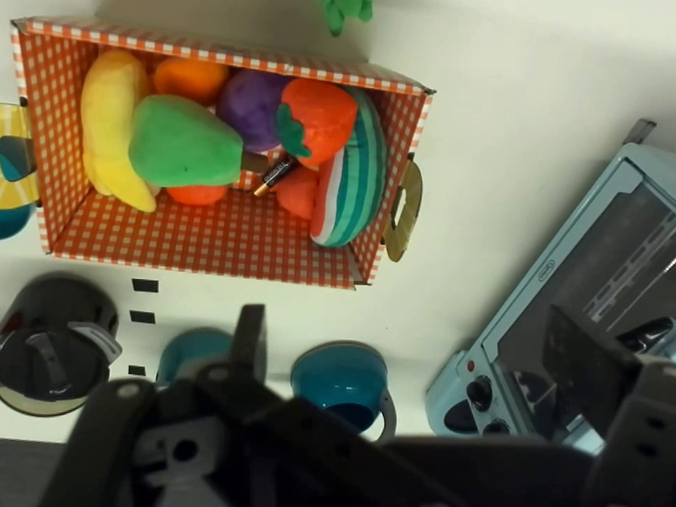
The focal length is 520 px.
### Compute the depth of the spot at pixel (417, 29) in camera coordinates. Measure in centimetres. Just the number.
42.4

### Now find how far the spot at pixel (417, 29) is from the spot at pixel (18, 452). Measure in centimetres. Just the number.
184.2

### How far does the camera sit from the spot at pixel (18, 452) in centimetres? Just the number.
163.0

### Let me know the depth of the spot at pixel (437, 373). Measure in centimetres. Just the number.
69.7

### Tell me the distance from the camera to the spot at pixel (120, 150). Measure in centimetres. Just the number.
37.8

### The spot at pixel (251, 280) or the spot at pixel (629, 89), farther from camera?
spot at pixel (251, 280)

